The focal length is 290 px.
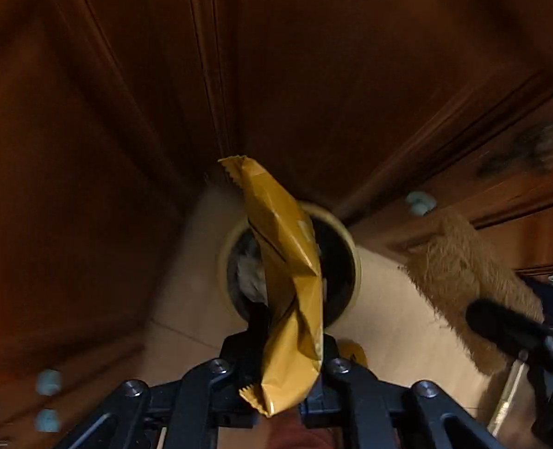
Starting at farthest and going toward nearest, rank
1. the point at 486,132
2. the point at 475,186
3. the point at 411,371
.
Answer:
the point at 411,371
the point at 475,186
the point at 486,132

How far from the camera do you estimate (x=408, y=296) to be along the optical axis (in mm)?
671

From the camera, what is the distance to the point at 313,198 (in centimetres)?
45.8

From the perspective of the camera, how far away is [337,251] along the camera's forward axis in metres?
0.506

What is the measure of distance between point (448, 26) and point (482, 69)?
0.116ft

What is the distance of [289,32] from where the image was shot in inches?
6.38

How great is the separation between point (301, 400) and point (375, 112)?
21.0 centimetres

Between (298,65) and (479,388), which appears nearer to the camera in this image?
(298,65)

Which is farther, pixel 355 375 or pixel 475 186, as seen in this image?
pixel 475 186

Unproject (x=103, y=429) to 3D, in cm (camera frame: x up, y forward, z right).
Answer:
(-5.1, 4.8, -4.4)

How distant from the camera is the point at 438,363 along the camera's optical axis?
25.24 inches

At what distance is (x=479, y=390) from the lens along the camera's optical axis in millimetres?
631

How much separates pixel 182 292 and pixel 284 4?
0.667m

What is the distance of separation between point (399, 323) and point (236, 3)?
2.402 feet

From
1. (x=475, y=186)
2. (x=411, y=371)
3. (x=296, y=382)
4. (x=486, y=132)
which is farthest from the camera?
(x=411, y=371)

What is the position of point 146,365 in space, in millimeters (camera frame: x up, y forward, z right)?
(-365, 626, -344)

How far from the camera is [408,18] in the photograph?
113 mm

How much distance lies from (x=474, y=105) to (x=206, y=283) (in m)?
0.663

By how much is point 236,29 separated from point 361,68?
9.4 centimetres

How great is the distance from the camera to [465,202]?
261mm

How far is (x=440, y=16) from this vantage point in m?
0.100

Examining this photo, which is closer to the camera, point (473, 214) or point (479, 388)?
point (473, 214)

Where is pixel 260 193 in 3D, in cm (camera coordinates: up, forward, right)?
(0.9, 8.6, -0.5)
